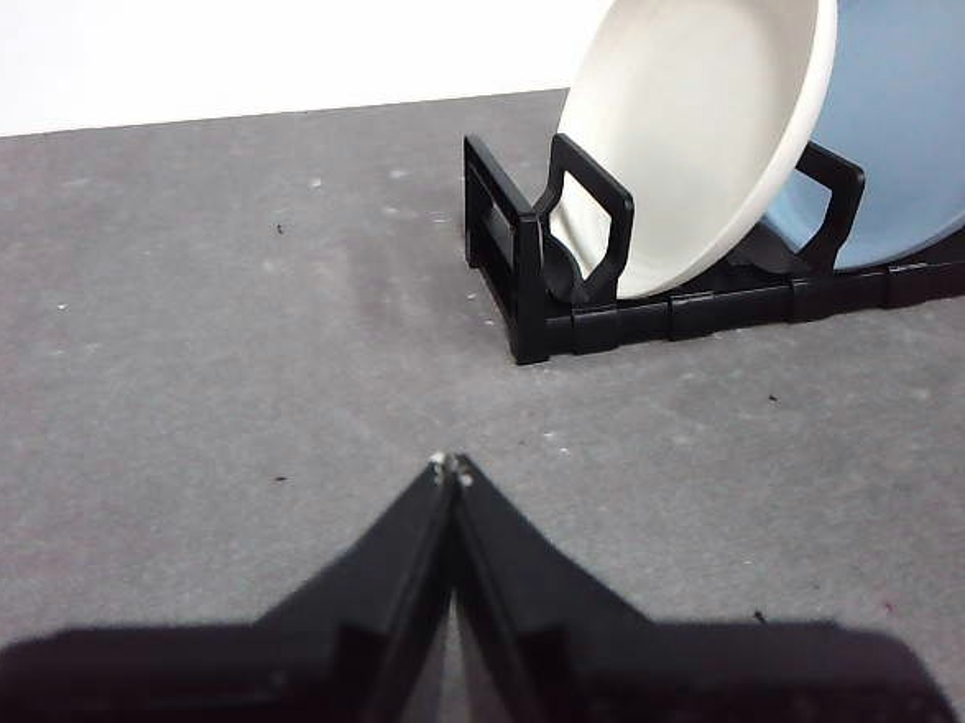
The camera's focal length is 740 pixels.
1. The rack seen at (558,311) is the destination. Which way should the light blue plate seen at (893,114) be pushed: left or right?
Left
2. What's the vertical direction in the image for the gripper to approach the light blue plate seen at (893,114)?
Up
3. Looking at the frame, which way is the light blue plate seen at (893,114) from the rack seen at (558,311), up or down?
Up
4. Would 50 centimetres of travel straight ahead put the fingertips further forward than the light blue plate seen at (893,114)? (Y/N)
Y
